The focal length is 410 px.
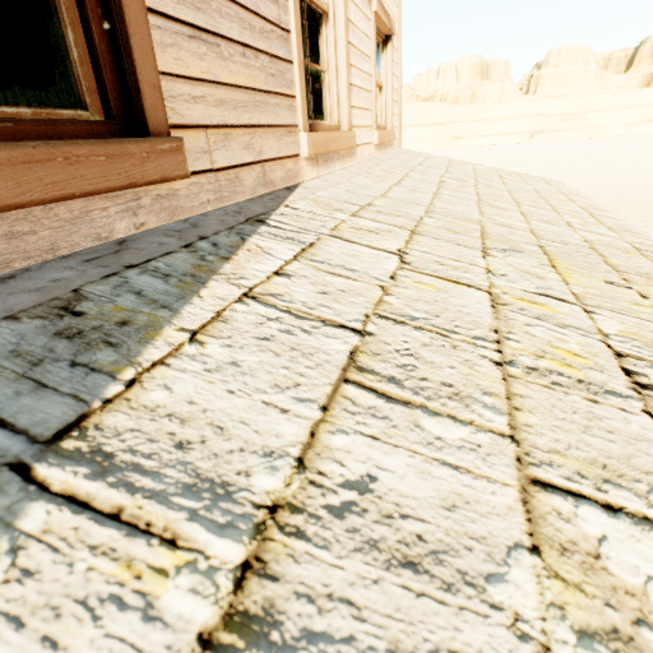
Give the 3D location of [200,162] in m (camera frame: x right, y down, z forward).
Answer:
(-0.49, -0.64, 1.56)

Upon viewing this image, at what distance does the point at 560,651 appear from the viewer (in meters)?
0.45

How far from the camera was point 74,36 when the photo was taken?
1119mm

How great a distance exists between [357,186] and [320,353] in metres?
2.22

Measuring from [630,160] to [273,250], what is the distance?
51309mm

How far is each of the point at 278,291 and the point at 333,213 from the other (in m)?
1.03

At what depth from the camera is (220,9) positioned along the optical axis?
1.60 metres

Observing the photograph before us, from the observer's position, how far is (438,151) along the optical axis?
75917 millimetres

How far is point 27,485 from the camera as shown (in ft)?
1.56

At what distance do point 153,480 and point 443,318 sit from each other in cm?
85

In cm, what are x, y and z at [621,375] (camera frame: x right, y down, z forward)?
(72, 12, 104)

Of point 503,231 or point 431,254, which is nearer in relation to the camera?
point 431,254

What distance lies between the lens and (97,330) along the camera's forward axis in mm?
772

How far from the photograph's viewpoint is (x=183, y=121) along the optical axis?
4.72ft

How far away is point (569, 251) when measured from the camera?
2.19 meters

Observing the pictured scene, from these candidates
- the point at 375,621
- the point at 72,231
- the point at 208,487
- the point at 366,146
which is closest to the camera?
the point at 375,621

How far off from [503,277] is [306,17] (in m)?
2.69

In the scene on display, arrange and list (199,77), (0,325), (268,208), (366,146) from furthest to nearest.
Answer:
(366,146) → (268,208) → (199,77) → (0,325)

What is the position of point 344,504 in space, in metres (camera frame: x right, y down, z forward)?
(0.02, 0.23, 0.55)

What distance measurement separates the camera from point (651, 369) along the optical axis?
111 cm

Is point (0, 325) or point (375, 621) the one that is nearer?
point (375, 621)

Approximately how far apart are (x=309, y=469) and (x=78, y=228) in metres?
0.93
